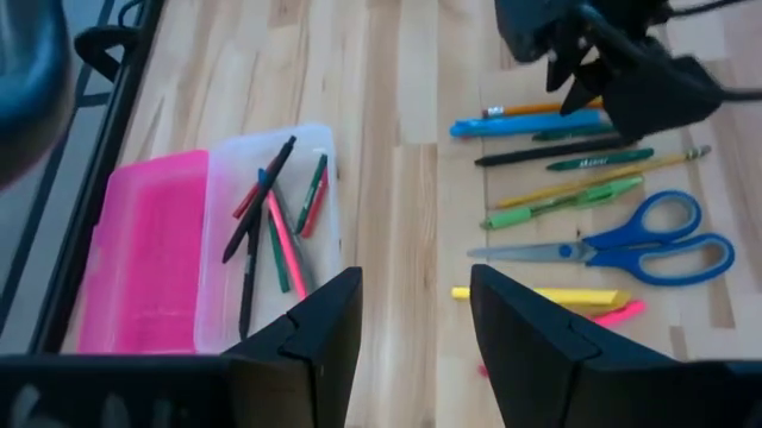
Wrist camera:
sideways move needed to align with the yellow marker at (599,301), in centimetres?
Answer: right by 15.9 cm
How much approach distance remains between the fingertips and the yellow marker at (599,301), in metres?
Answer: about 0.166 m
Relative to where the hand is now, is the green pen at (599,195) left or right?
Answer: right
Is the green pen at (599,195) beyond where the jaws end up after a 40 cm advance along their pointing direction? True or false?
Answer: false
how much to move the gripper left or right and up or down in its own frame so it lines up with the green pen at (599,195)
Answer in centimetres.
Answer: right by 17.4 cm / down by 3.9 cm
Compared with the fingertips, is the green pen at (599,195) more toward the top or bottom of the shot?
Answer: top
